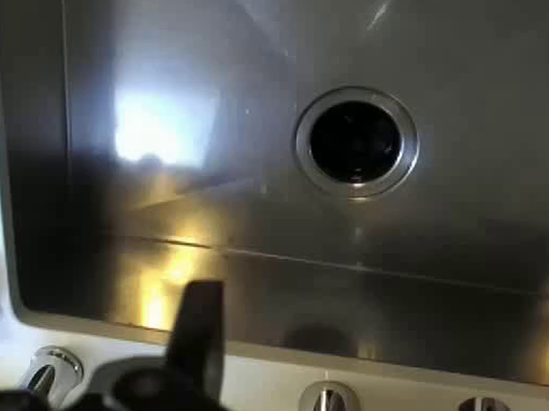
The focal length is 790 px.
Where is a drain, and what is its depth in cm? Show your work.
Position in the image: (358, 134)
Edges: (295, 142), (417, 142)
Span in pixels = 417 - 295 = 122 px
True span ~ 11.7 cm
Distance from the camera = focal length * true span / span in pixels = 790 * 11.7 / 122 = 75.8 cm
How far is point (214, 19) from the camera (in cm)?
71.3
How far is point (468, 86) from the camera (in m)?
0.72
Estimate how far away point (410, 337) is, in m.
0.76
